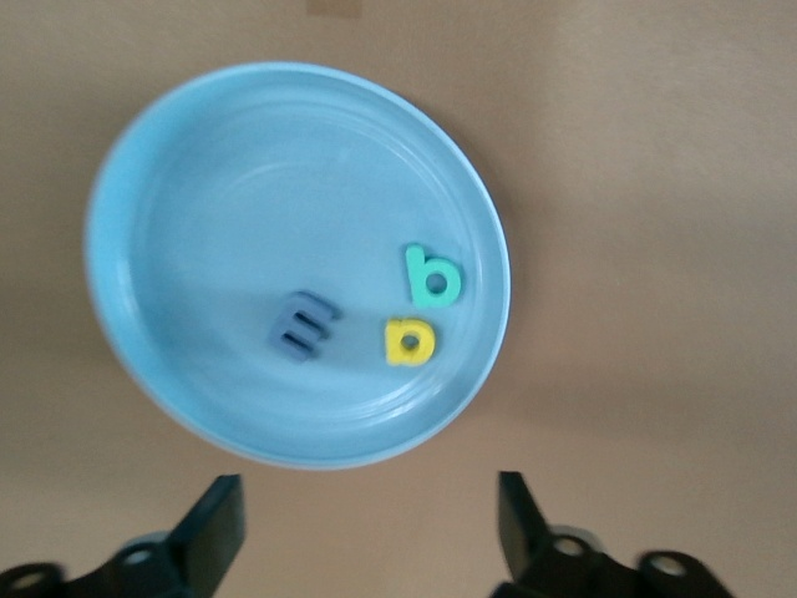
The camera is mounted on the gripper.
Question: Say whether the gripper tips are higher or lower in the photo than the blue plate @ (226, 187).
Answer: lower

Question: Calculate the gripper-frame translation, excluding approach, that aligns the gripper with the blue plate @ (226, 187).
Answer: 7.4 centimeters left, 11.2 centimeters up

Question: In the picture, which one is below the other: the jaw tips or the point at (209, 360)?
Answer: the jaw tips

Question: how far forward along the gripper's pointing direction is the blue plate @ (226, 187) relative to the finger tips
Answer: 7.4 centimeters

